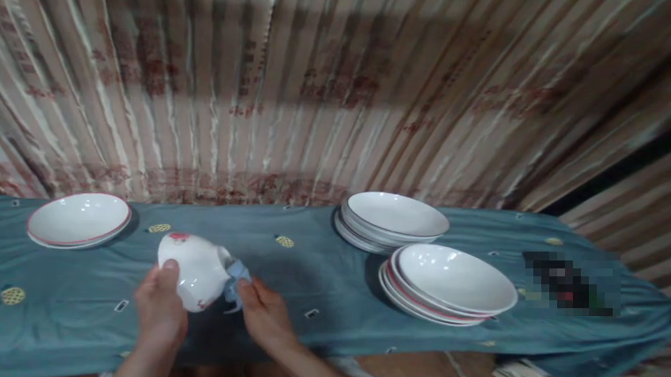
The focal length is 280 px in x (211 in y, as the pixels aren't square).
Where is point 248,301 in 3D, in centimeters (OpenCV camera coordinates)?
(-9.6, 17.2, 29.2)

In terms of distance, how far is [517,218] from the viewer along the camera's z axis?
0.862 m

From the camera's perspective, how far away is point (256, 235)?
20.56 inches

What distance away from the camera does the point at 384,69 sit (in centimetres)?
93.7

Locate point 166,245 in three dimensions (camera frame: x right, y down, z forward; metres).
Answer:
(-0.203, 0.089, 0.295)

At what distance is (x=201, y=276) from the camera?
0.295m

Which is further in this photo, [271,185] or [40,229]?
[271,185]

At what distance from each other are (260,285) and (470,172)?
1165mm

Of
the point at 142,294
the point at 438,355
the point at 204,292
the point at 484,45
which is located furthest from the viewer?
the point at 484,45

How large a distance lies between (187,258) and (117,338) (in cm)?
17.7

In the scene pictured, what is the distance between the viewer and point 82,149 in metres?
0.819

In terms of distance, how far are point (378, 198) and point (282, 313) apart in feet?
1.217

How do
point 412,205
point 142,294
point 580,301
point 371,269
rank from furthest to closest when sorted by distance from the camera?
1. point 580,301
2. point 412,205
3. point 371,269
4. point 142,294

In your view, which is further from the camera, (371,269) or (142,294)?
(371,269)

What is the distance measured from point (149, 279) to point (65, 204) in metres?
0.276

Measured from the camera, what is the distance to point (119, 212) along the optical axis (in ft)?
1.360

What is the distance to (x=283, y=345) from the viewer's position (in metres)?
0.266

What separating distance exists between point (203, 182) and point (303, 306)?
0.848 meters

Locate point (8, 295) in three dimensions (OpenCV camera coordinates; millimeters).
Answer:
(-449, 191, 255)

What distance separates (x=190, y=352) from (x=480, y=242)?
2.520ft

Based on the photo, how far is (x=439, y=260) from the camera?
470mm

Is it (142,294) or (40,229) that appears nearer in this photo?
(142,294)

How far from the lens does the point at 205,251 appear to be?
0.317 metres
